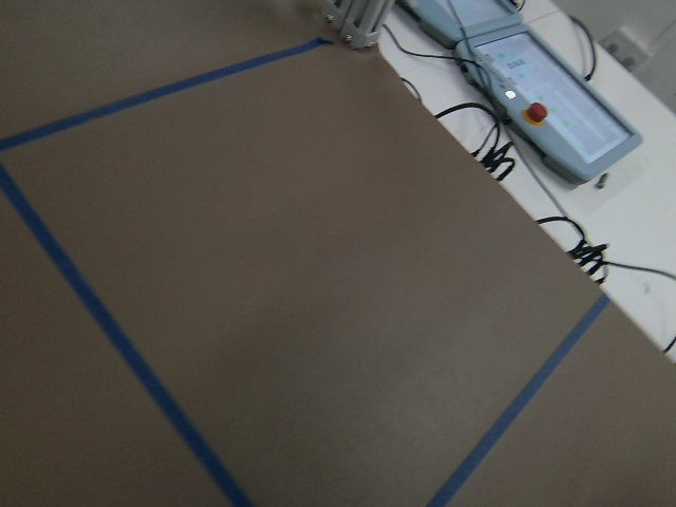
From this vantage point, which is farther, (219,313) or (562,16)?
(562,16)

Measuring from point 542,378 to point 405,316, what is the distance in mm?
135

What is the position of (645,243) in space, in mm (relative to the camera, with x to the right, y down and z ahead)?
(462, -13, 734)

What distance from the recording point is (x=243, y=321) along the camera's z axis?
35.6 cm

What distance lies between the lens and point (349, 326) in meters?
0.38

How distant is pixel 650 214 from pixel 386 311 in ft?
1.97

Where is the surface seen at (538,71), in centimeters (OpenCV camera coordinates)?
(33.3, -30.2, 81.7)

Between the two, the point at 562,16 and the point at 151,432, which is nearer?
the point at 151,432

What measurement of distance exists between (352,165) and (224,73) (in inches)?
5.94

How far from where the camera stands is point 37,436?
0.921 feet

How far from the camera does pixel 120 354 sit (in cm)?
31.7

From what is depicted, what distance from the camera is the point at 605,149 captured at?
0.77 metres

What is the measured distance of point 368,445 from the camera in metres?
0.34

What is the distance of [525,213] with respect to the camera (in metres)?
0.52

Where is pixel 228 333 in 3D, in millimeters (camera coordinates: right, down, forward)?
(-79, 58, 348)

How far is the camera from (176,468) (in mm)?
297

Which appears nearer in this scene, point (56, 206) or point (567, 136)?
point (56, 206)

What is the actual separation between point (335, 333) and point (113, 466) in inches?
6.69

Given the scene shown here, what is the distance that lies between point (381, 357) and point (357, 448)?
0.07 meters

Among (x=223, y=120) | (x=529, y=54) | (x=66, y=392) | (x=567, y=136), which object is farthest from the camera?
(x=529, y=54)

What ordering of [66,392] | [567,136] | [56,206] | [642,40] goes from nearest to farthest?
[66,392] < [56,206] < [567,136] < [642,40]

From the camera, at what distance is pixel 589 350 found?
45.6 centimetres

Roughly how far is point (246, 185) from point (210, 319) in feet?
0.41
